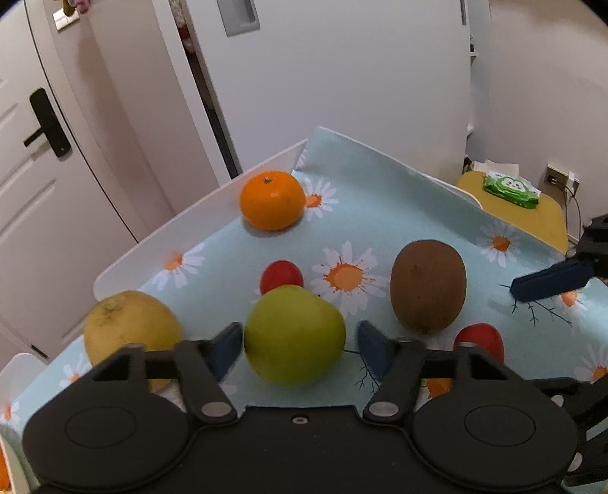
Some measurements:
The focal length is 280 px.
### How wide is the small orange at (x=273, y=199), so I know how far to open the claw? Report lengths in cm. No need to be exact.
6

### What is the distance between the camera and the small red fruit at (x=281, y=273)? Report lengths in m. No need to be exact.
0.19

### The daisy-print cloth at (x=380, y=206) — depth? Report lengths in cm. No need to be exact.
25

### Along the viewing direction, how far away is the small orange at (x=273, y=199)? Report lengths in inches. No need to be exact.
9

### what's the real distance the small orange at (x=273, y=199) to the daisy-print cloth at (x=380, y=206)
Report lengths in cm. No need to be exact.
10

